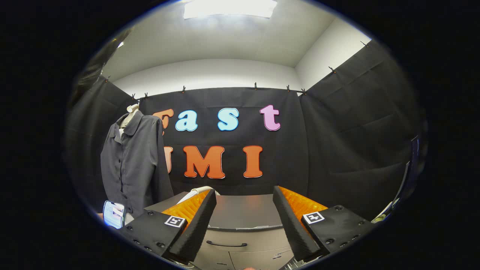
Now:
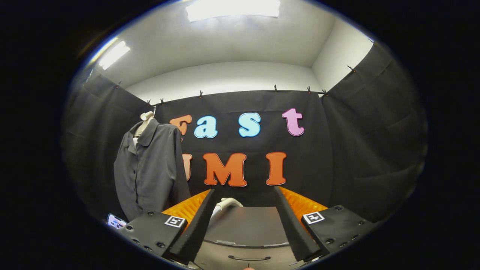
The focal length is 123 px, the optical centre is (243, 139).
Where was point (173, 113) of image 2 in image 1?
[156, 106]
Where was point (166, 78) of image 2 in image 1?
[151, 73]
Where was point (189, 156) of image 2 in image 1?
[170, 148]
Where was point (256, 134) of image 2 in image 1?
[234, 128]
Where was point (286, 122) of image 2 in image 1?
[263, 117]
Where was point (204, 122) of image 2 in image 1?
[185, 116]
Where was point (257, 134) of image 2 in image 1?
[234, 128]
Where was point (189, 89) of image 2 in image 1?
[172, 84]
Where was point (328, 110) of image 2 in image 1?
[305, 107]
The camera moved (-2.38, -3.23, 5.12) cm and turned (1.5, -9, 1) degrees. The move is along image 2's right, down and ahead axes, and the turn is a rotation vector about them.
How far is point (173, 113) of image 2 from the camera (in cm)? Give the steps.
In image 1: (156, 106)
Lens distortion: too large to triangulate
Depth ≈ 128.1 cm
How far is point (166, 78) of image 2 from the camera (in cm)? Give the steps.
In image 1: (151, 73)
Lens distortion: too large to triangulate
Depth ≈ 190.4 cm
